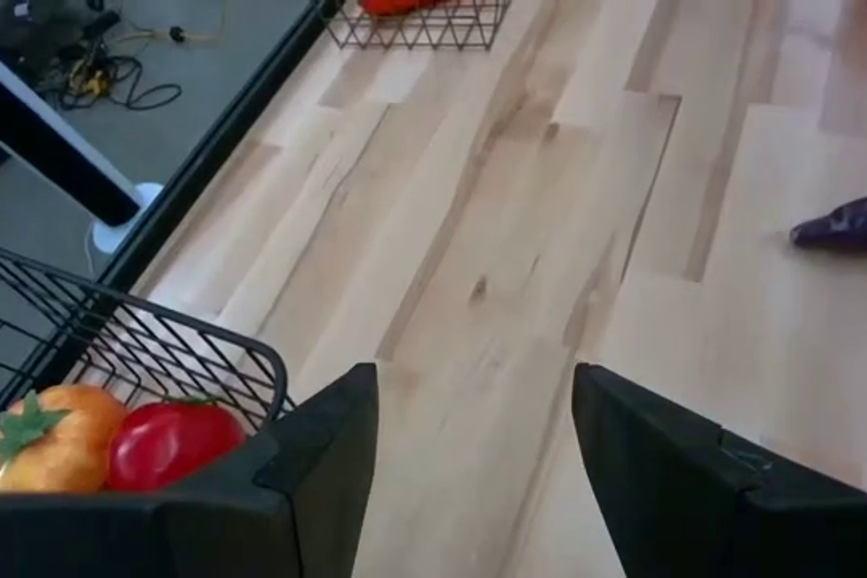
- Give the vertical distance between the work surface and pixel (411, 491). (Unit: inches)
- Approx. 0.0 in.
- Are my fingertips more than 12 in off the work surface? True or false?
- False.
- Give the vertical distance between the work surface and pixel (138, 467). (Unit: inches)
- Approx. 2.6 in.
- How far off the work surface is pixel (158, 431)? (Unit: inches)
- Approx. 2.6 in.
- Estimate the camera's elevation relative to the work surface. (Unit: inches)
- Approx. 11.7 in.
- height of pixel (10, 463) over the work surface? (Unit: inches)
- Approx. 2.7 in.
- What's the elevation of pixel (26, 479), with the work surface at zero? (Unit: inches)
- Approx. 2.5 in.
